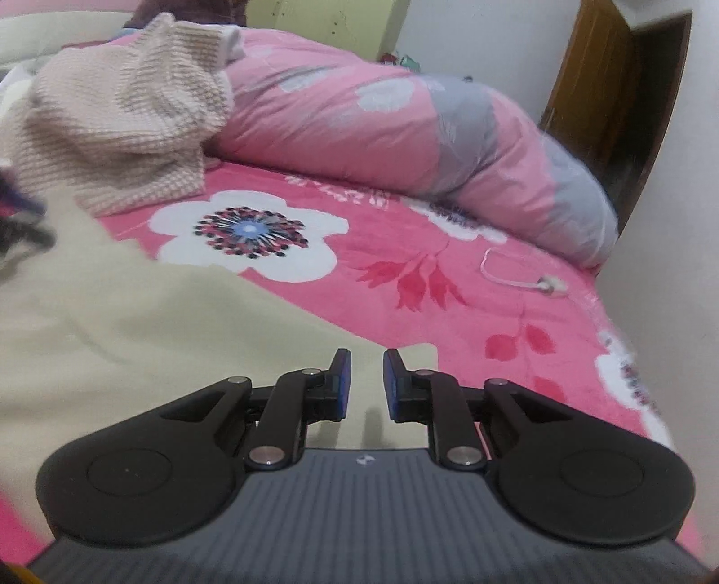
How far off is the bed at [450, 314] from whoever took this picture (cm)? approx. 36.8 centimetres
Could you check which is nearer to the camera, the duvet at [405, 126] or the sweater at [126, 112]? the sweater
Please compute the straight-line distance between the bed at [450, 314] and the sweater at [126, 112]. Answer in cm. approx. 54.4 centimetres
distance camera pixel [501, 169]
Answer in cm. approx. 59.9 centimetres
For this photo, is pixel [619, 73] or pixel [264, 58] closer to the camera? pixel [264, 58]
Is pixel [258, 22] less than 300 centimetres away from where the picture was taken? yes
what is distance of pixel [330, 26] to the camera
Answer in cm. approx. 165.4 centimetres
